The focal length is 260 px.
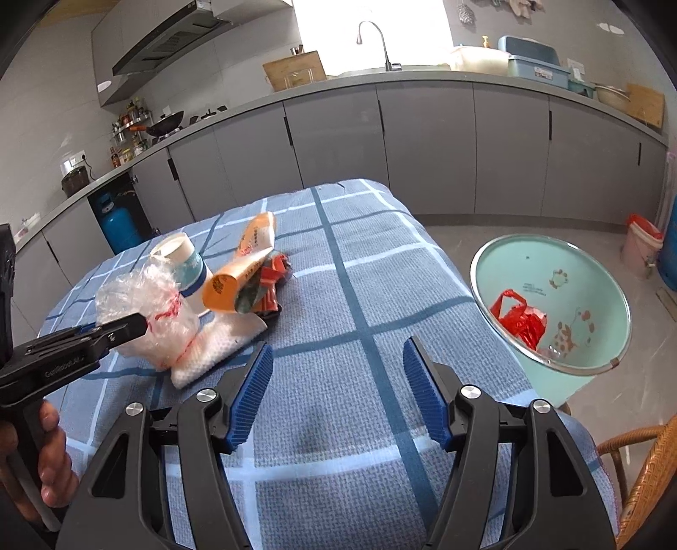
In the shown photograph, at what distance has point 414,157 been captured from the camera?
1.042 meters

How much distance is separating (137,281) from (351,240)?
0.823 feet

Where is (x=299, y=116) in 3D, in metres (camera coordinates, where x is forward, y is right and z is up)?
(1.016, -0.162, 0.726)

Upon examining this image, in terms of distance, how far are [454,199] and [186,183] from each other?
1506 millimetres

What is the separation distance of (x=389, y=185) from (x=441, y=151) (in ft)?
0.973

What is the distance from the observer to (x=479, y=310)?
0.653 feet

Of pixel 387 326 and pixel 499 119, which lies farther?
pixel 499 119

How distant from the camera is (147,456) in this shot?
0.045 m

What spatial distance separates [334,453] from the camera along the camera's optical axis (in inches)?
5.41

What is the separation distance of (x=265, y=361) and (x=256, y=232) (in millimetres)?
200

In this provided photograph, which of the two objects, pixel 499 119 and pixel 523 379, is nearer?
pixel 523 379

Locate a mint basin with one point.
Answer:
[593, 271]

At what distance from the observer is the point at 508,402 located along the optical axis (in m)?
0.128

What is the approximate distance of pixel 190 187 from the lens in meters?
1.351

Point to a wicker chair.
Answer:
(648,466)

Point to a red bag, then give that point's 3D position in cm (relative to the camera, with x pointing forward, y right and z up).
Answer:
(521, 317), at (27.3, 24.0, -5.2)

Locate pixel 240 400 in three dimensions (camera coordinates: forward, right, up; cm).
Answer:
(7.7, -3.2, -4.1)

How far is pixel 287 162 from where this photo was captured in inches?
46.29

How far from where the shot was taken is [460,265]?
100.8 centimetres
